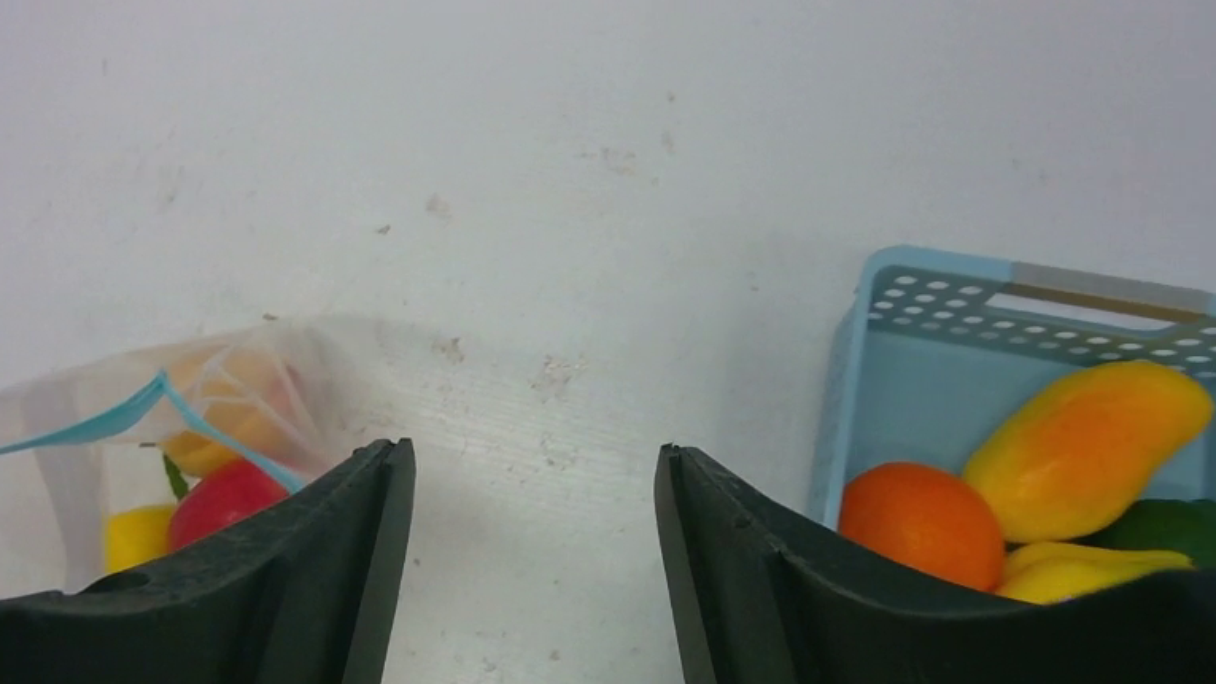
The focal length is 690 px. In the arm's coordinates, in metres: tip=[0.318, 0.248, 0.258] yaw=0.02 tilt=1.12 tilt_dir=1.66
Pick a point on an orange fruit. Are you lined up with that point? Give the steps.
Orange fruit: at (917, 516)
Going straight down, the gripper lands at: (601, 505)
Error right in the image ≈ 0.145 m
Error up in the image ≈ -0.009 m
Image right, in the arm's axes = (cos(yaw), sin(yaw)) = (cos(0.02), sin(0.02)) = (1.000, 0.020)
Image up, in the arm's axes = (-sin(yaw), cos(yaw)) = (-0.020, 1.000)
Move = error right * image right + error up * image up = 0.145 * (1.000, 0.020) + (-0.009) * (-0.020, 1.000) = (0.145, -0.006) m
New position = tip + move = (0.318, 0.248) + (0.145, -0.006) = (0.463, 0.242) m
Length of the move = sqrt(0.145^2 + (-0.006)^2) = 0.145 m
Lined up (within 0.02 m)? 0.145 >= 0.02, so no
